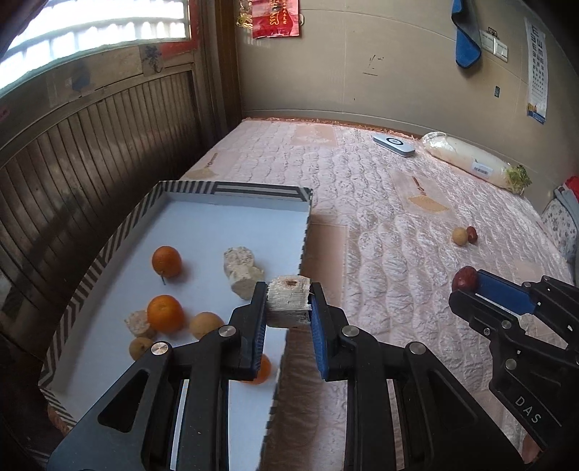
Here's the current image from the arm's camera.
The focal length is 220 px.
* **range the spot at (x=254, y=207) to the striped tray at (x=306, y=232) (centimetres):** 10.6
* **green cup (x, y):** No green cup in view.
